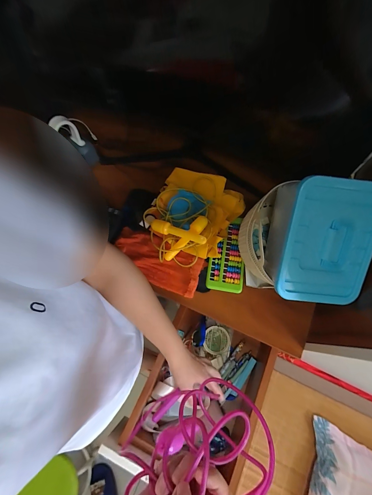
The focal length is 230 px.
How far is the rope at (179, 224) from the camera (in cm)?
60.8
